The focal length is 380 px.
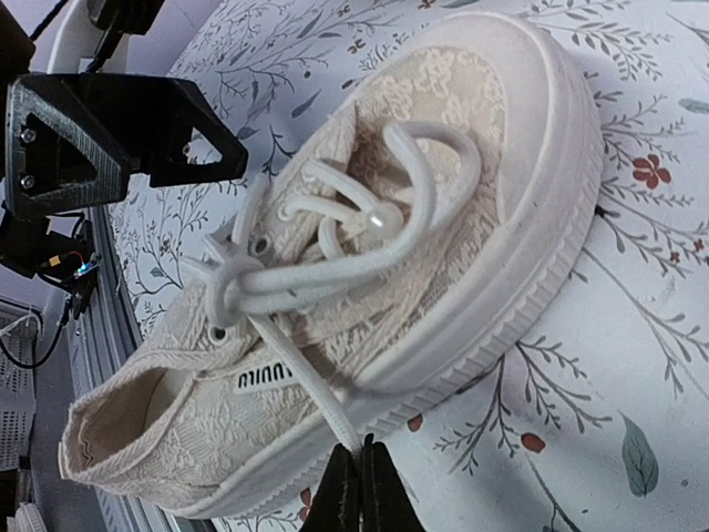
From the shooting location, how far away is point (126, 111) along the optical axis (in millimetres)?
169

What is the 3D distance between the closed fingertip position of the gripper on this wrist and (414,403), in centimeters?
2.8

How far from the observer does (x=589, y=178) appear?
0.092m

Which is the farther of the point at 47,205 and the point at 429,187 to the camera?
the point at 47,205

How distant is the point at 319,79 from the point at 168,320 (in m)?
0.185

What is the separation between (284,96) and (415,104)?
166 mm

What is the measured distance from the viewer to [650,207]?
3.88 inches

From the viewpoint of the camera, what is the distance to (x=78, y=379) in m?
0.347

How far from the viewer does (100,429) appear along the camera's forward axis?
0.122m

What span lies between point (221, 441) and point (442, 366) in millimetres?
71

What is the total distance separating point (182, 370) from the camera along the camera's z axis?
0.122m

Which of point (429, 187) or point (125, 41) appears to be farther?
point (125, 41)

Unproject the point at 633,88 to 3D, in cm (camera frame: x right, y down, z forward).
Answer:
(11.0, -7.0, 11.1)

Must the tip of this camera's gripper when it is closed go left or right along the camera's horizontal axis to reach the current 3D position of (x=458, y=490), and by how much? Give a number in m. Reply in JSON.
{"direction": "right", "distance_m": 0.033}

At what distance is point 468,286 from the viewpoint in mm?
87

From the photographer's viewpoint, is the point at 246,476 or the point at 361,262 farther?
the point at 246,476

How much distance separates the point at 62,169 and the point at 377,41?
0.193m

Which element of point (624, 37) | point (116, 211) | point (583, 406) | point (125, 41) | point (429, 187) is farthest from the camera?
point (116, 211)

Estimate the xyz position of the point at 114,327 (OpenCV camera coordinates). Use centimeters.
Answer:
(-23.5, 6.2, 31.2)

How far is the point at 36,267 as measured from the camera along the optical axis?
37.4cm

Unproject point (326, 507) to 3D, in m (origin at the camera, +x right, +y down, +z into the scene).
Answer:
(-0.006, 0.047, 0.063)

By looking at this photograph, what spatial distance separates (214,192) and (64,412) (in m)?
0.377

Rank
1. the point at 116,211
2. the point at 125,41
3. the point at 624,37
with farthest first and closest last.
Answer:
the point at 116,211 → the point at 125,41 → the point at 624,37

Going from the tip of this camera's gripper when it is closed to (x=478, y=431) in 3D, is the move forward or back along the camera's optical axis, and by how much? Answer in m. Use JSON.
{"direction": "forward", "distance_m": 0.019}

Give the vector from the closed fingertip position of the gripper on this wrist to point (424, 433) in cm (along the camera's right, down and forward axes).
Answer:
(2.3, 0.7, 2.9)

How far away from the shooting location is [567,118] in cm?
8.2

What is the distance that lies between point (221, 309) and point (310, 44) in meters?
0.246
